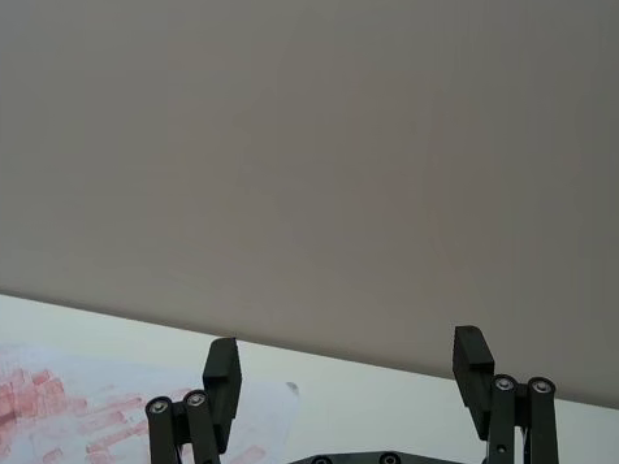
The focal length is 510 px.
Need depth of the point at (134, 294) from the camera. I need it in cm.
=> I'd estimate 50.9 cm.
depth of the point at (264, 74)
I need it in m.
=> 0.370 m or so.
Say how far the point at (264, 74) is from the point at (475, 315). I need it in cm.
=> Approximately 24.2 cm.
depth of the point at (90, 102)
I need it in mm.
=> Close to 434 mm.
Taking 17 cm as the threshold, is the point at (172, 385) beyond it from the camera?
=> Yes.
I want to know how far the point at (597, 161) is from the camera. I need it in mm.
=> 316 mm from the camera.
